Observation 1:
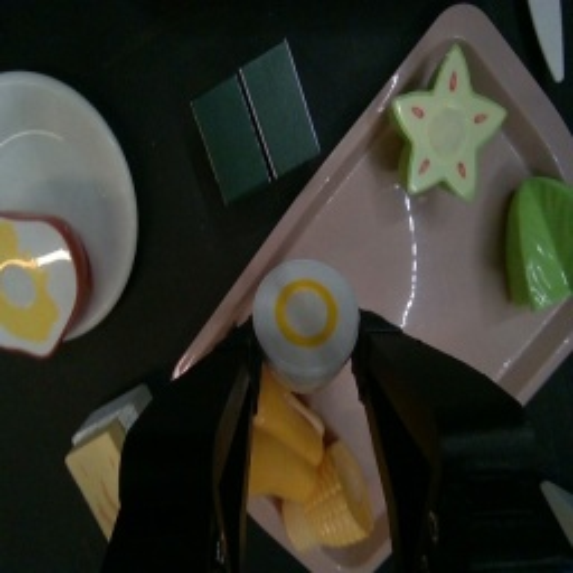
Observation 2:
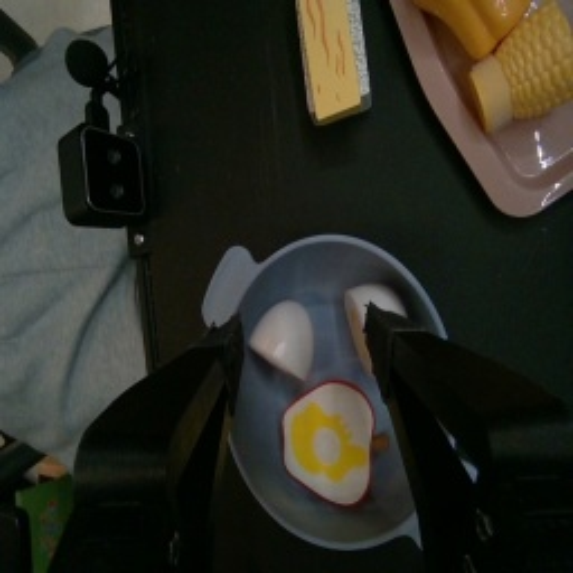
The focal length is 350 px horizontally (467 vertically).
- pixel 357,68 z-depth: 20 centimeters
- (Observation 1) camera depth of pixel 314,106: 22 centimeters
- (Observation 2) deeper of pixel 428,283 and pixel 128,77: pixel 128,77
